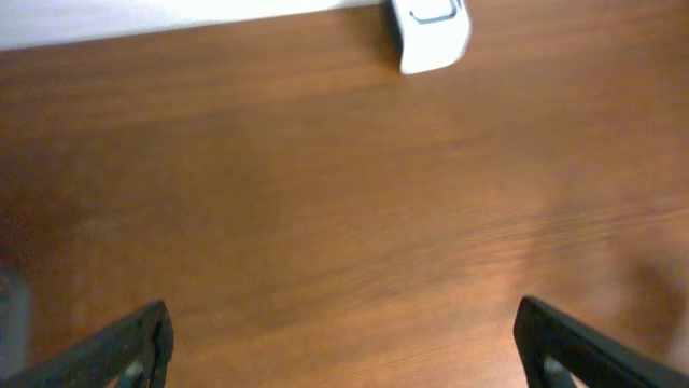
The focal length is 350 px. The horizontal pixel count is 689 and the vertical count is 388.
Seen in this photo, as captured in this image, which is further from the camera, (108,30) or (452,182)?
(108,30)

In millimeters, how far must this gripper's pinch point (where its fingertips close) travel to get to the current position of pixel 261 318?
293

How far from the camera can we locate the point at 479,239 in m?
0.407

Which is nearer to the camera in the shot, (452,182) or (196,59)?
(452,182)

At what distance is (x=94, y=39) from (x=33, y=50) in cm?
7.8

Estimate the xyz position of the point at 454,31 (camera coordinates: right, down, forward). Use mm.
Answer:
(140, -210, 447)

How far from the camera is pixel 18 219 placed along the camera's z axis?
0.384 meters

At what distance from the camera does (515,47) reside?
52.8 cm

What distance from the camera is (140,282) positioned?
14.41 inches

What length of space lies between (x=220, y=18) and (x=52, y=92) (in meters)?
0.239

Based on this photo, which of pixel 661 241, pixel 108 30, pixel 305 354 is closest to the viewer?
pixel 305 354

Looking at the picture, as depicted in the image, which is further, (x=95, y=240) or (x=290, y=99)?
(x=290, y=99)

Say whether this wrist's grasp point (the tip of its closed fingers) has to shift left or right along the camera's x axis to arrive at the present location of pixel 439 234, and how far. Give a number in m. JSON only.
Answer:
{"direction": "right", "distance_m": 0.110}

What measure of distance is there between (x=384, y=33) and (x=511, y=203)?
0.306 metres

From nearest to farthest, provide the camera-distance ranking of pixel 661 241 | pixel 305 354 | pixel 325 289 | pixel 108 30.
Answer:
1. pixel 305 354
2. pixel 325 289
3. pixel 661 241
4. pixel 108 30

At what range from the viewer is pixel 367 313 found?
0.368 meters

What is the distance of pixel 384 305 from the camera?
37.2cm

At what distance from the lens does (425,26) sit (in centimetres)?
44.4

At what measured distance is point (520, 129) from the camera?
0.471 metres

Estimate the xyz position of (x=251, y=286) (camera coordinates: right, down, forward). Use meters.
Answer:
(-0.101, 0.097, 0.372)

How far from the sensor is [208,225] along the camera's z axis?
0.395 meters

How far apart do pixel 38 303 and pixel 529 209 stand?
55.0cm

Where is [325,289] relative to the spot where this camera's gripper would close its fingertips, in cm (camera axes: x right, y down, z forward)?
(-2.1, 6.7, 28.0)

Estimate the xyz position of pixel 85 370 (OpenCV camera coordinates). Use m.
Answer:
(-0.049, 0.033, 0.066)

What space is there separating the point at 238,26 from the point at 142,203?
11.44 inches

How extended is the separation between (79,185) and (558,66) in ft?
2.186

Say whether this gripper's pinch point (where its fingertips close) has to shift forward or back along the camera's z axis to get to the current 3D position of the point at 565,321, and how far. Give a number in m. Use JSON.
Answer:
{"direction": "back", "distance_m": 0.018}
